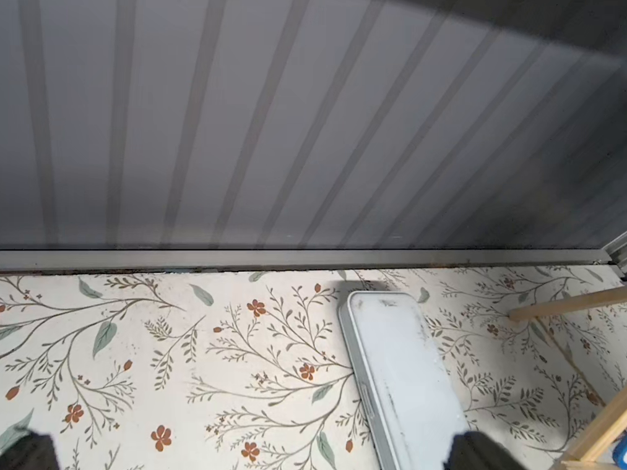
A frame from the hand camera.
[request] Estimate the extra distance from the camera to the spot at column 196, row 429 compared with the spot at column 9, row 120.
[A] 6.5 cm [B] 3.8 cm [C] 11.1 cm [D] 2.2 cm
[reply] A
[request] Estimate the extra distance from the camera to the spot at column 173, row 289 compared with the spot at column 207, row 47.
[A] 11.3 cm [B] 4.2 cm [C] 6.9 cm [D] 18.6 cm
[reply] A
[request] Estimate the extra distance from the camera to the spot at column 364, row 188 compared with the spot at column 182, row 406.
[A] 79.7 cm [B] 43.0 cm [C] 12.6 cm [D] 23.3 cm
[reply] C
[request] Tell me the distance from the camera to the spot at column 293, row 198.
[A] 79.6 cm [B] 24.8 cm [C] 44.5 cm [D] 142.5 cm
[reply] C
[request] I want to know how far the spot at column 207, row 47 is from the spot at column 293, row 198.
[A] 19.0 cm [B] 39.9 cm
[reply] A
